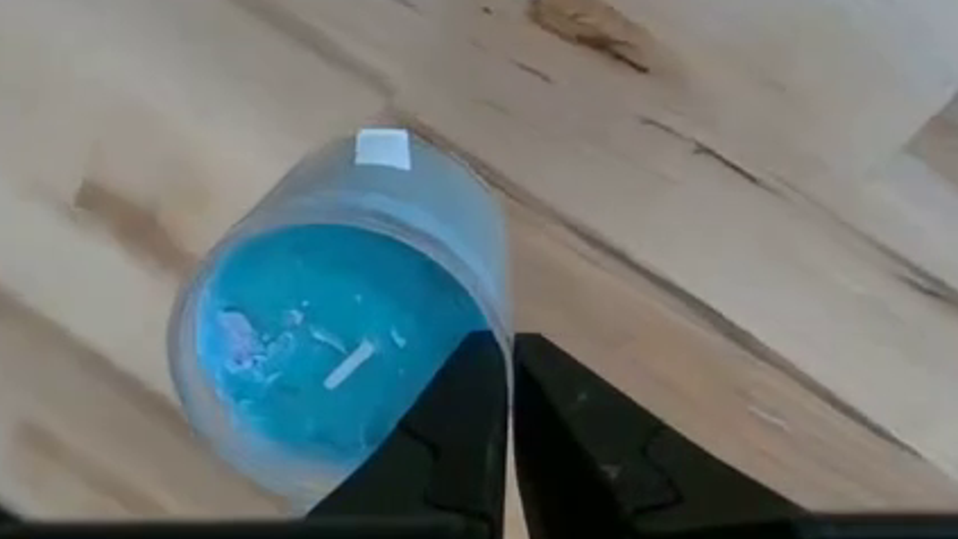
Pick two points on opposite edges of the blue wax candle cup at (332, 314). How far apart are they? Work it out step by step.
True span ≈ 3.8 cm
Edges: (231, 426), (399, 242)
Span in pixels = √((399 - 231)² + (426 - 242)²) = 249 px
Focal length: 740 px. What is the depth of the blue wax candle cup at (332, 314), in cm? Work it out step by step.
Depth = focal length × true span / span in pixels = 740 × 3.8 / 249 = 11.3 cm
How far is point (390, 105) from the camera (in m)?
0.19
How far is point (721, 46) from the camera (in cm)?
16.7
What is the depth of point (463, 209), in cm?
13.0
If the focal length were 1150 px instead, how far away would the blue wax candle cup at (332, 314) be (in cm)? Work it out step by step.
Depth = focal length × true span / span in pixels = 1150 × 3.8 / 249 = 17.6 cm
